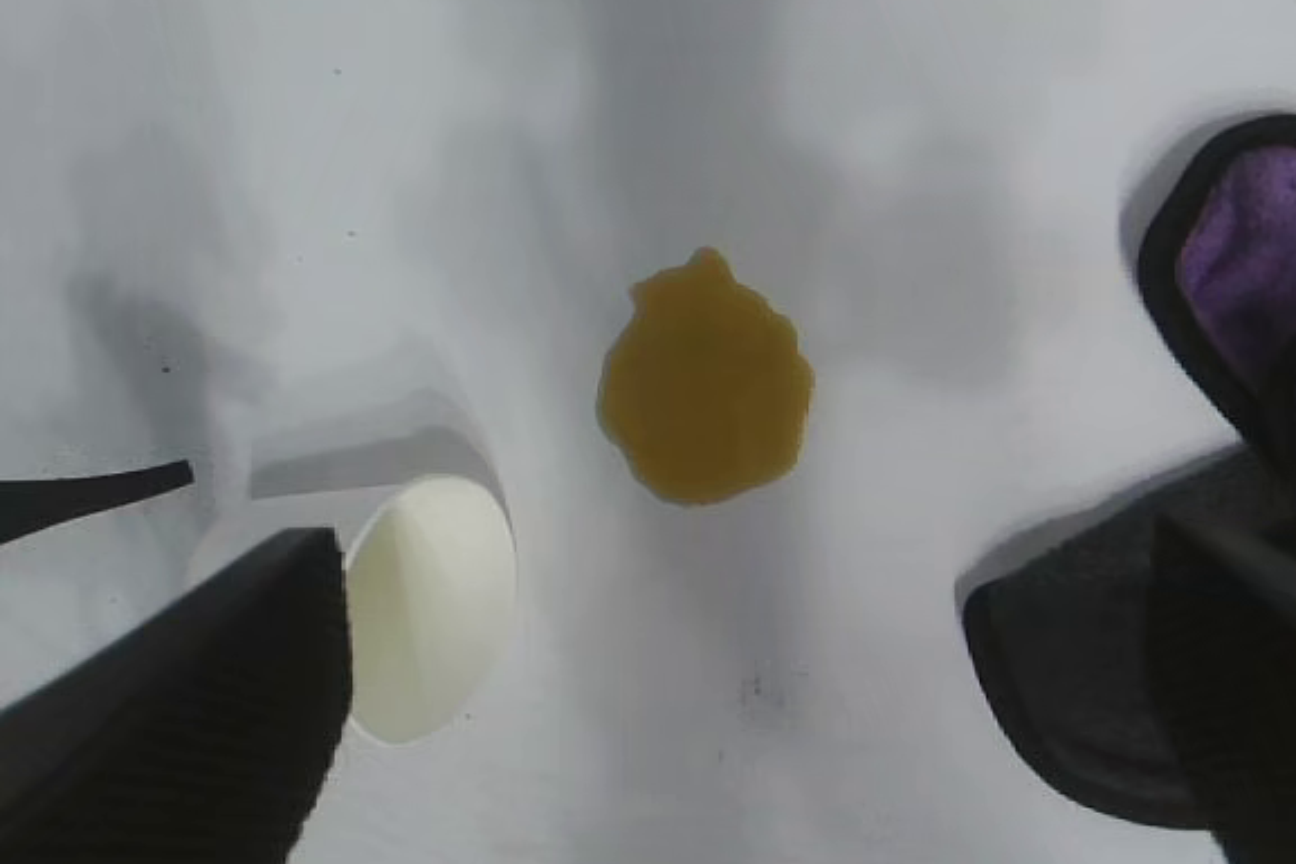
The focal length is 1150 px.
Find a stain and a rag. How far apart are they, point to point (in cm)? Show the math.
Stain: pixel (704, 382), depth ≈ 31.6 cm
Rag: pixel (1074, 636), depth ≈ 26.3 cm
Offset in the image plane ≈ 10.1 cm
Depth offset = 31.6 - 26.3 = 5.3 cm
Distance = √(offset in the image plane² + depth offset²) = √(10.1² + 5.3²) = 11.4 cm
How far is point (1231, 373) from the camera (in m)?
0.253
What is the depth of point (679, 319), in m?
0.320
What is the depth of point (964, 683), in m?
0.288
